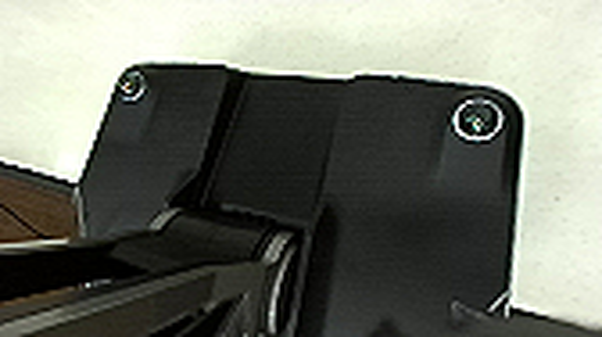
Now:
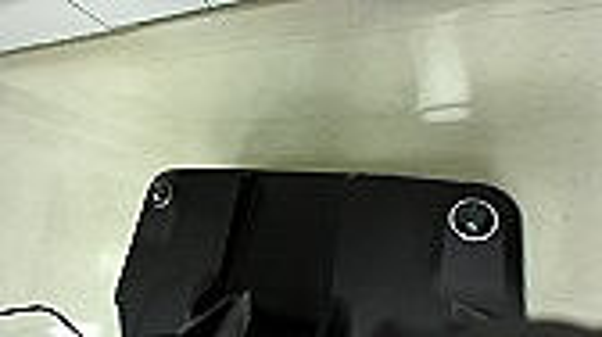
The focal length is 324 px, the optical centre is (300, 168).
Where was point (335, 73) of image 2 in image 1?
out of view
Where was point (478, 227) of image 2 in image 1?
[481, 127]
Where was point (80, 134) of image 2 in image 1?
[26, 34]
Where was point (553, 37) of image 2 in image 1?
out of view
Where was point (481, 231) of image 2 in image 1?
[485, 131]
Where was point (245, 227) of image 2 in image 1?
[229, 128]
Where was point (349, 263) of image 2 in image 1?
[344, 161]
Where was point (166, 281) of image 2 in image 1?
[138, 178]
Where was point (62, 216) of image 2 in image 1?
[5, 126]
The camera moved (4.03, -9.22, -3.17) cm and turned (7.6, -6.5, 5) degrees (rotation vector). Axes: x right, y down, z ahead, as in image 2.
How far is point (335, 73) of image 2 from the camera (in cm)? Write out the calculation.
Match in image 1: out of view, so can't triangulate
Depth by eye ≈ 87.0 cm
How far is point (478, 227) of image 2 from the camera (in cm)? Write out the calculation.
Match in image 1: (481, 127)
Lens distortion: small
Corrected for the turn = (481, 127) rotated by (-7.6, 6.5, -5) degrees = (527, 151)
Parallax in y = 151 - 227 = -76 px
Pixels from centre = 151 - 168 = -17 px
Depth = (focal length * move down - pixels from centre * move ahead) / parallax = (324 * (-9.22) - (-17) * (-3.17)) / (-76) = (-2987.28 - 53.89) / (-76) = -3041.17 / (-76) = 40.0 cm
